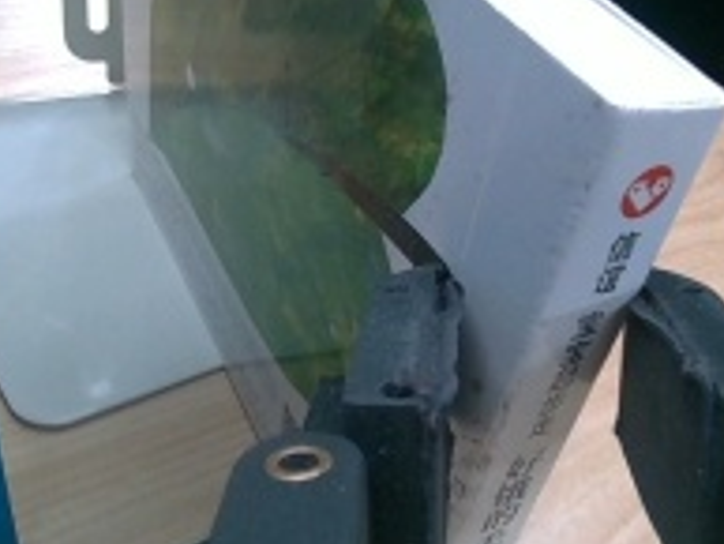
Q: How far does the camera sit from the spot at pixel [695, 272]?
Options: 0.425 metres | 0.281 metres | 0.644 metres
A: 0.281 metres
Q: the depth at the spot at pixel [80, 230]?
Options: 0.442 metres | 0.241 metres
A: 0.241 metres
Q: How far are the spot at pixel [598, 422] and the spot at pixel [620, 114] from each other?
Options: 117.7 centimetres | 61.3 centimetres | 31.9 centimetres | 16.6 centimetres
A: 16.6 centimetres
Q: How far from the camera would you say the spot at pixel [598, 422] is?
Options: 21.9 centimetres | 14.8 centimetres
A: 21.9 centimetres
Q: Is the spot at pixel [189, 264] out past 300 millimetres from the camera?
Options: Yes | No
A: No
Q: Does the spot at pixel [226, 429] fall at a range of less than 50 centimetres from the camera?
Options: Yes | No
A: Yes
